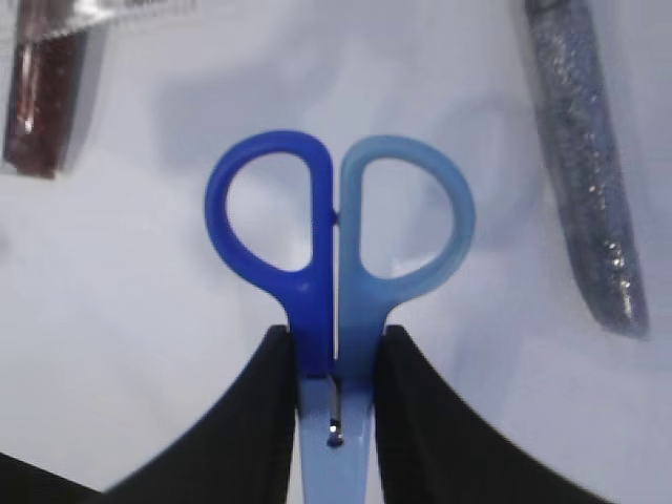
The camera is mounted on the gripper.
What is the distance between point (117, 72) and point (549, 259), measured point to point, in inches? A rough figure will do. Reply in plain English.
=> Point (117, 72) and point (549, 259) are 5 inches apart.
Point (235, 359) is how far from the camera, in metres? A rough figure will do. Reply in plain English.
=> Measured from the camera, point (235, 359) is 0.18 metres away.
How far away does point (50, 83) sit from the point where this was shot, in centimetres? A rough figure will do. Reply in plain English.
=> Measured from the camera, point (50, 83) is 14 centimetres away.
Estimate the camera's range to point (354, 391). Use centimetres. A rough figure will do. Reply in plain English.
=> Point (354, 391) is at a depth of 12 centimetres.
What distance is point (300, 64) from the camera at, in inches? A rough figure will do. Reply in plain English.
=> Point (300, 64) appears at a camera distance of 6 inches.
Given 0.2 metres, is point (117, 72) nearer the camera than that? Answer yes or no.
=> yes
